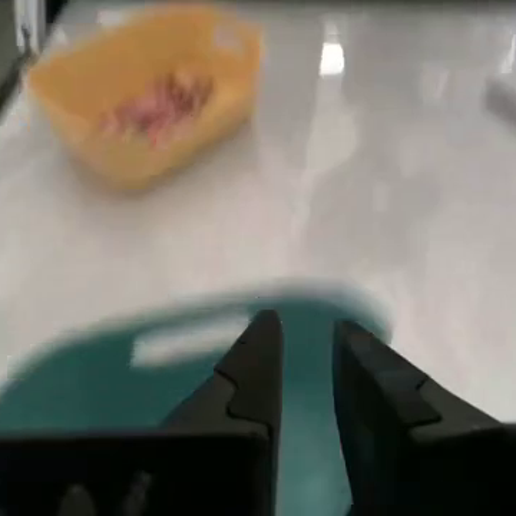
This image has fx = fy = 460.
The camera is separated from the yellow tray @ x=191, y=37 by 37.6 cm.
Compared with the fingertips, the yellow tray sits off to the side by 6.8 cm left.
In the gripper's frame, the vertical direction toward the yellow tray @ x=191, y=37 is up.
